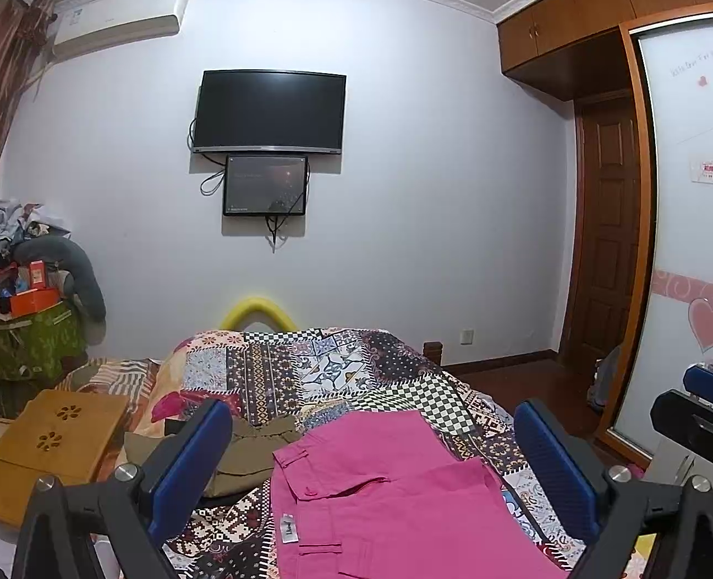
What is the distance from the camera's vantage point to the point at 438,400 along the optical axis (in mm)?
732

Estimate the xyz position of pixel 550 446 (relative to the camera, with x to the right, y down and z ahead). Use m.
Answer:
(0.057, 0.046, 0.080)

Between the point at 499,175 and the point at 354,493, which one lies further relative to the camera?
the point at 499,175

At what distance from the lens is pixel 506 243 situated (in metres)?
2.022

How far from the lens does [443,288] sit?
194.7 centimetres

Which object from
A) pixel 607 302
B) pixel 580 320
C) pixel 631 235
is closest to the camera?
pixel 631 235

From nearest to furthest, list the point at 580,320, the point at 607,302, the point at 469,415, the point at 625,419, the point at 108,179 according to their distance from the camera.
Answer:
the point at 469,415 → the point at 625,419 → the point at 108,179 → the point at 607,302 → the point at 580,320

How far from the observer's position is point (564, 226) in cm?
215.2

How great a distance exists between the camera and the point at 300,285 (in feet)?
5.609

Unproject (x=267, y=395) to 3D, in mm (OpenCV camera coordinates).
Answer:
(-225, 260, 793)

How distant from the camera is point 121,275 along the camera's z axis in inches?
56.26

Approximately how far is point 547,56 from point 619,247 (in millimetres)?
1282

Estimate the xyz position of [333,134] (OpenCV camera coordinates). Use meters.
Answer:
(-0.121, -0.763, 1.540)

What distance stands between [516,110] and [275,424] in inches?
90.37

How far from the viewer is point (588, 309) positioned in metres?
1.972

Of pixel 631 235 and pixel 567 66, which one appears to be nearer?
pixel 567 66

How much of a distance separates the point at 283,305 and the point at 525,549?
1.552m

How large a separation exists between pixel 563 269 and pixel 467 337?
0.977 meters

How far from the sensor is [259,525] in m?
0.378

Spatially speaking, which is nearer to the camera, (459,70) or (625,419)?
(625,419)

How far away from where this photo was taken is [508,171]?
75.97 inches

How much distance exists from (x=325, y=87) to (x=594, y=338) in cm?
229.4

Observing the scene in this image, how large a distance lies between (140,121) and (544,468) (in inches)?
75.89
